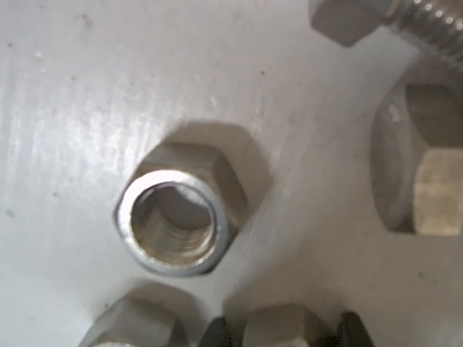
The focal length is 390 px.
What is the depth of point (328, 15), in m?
0.062
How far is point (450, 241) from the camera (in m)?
0.091
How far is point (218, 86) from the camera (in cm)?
8.3
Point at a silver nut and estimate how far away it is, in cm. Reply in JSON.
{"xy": [181, 210], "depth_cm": 8.6}
